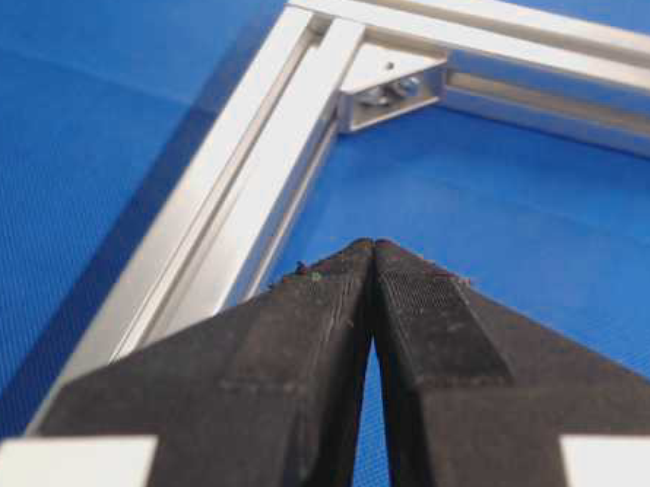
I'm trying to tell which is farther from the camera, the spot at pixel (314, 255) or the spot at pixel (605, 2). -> the spot at pixel (605, 2)
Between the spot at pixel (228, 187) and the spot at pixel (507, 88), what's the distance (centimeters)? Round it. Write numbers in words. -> eleven centimetres
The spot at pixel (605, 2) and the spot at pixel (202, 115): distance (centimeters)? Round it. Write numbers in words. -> seventeen centimetres
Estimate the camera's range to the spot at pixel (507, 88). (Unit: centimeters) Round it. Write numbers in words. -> thirty-two centimetres
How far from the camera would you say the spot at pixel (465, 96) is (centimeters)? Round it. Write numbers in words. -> thirty-two centimetres
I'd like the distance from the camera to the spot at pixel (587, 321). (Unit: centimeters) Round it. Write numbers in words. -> twenty-seven centimetres
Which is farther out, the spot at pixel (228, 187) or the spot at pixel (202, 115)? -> the spot at pixel (202, 115)
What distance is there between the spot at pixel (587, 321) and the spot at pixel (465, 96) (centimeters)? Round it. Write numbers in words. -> nine centimetres
